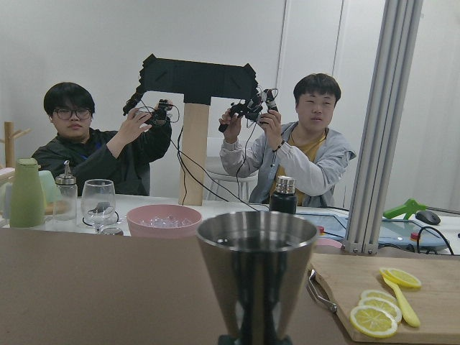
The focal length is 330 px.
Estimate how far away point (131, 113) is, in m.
1.366
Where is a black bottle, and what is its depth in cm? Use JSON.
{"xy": [283, 200], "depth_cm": 84.5}
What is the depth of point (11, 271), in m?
0.531
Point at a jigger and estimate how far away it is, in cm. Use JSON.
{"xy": [256, 251], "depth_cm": 14.0}
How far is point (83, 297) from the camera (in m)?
0.480
